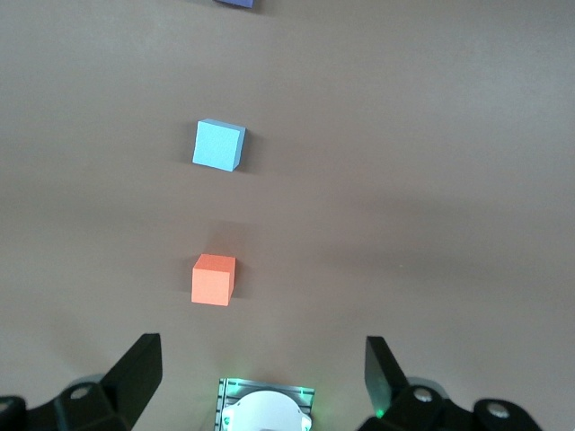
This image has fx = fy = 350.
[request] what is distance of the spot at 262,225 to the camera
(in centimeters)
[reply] Roughly 59.2cm.
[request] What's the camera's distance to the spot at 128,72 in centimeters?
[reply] Close to 51.5cm.
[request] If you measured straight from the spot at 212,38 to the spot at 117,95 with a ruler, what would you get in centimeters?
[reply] Around 17.0cm, point to point.
